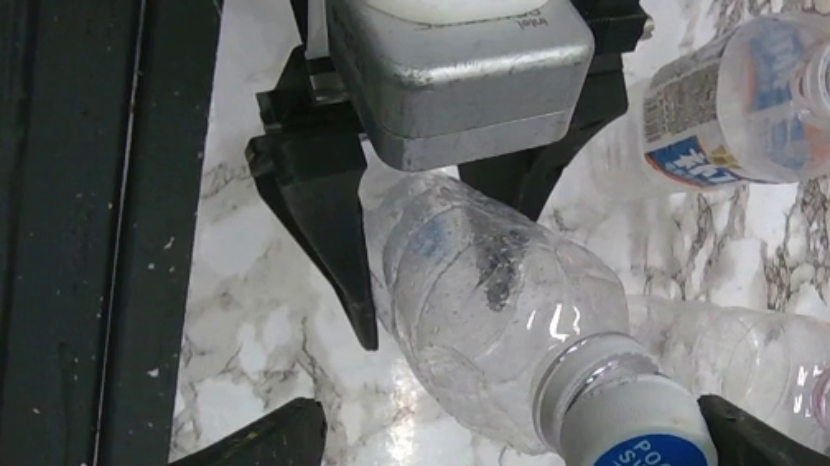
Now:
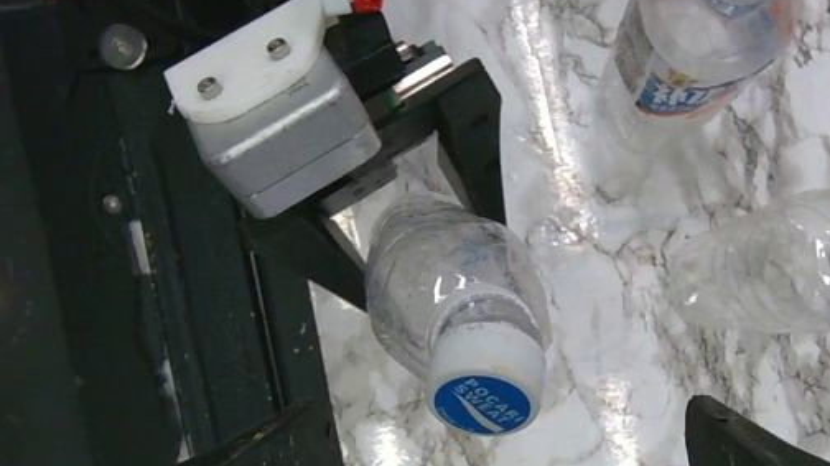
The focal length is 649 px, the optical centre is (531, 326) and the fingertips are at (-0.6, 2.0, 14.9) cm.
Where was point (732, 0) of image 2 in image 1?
[819, 113]
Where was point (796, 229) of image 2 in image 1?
[779, 347]
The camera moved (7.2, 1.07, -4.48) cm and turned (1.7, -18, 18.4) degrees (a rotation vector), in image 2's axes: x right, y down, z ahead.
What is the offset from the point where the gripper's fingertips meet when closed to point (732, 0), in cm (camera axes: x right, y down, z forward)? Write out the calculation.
In image 1: (819, 113)
Lens distortion: small
Corrected for the turn = (819, 113) rotated by (-1.7, 18, -18.4) degrees = (998, -37)
Disparity in x = 998 - 732 = 266 px
Pixels from centre = 998 - 531 = 467 px
Depth = (focal length * move right - pixels from centre * move ahead) / disparity = (649 * 7.2 - 467 * (-4.48)) / 266 = (4672.8 - (-2092.16)) / 266 = 6764.96 / 266 = 25.4 cm
Right of the camera = (x - centre x) * depth / focal length = (732 - 531) * 25.4 / 649 = 7.9 cm
Down from the camera = (y - centre y) * depth / focal length = (0 - 326) * 25.4 / 649 = -12.8 cm
From the fingertips = (right, down, depth) - fingertips = (7.9, -12.8, 25.4) - (-0.6, 2.0, 14.9) = (8.5, -14.8, 10.5) cm
If I closed now, would that point be between the fingertips? no
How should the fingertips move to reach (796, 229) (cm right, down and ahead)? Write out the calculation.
In image 1: (779, 347)
Lens distortion: small
Corrected for the turn = (779, 347) rotated by (-1.7, 18, -18.4) degrees = (1046, 240)
Disparity in x = 1046 - 796 = 250 px
Pixels from centre = 1046 - 531 = 515 px
Depth = (focal length * move right - pixels from centre * move ahead) / disparity = (649 * 7.2 - 515 * (-4.48)) / 250 = (4672.8 - (-2307.2)) / 250 = 6980 / 250 = 27.9 cm
Right of the camera = (x - centre x) * depth / focal length = (796 - 531) * 27.9 / 649 = 11.4 cm
Down from the camera = (y - centre y) * depth / focal length = (229 - 326) * 27.9 / 649 = -4.2 cm
From the fingertips = (right, down, depth) - fingertips = (11.4, -4.2, 27.9) - (-0.6, 2.0, 14.9) = (12.0, -6.2, 13.0) cm
If I closed now, would that point be between the fingertips? no
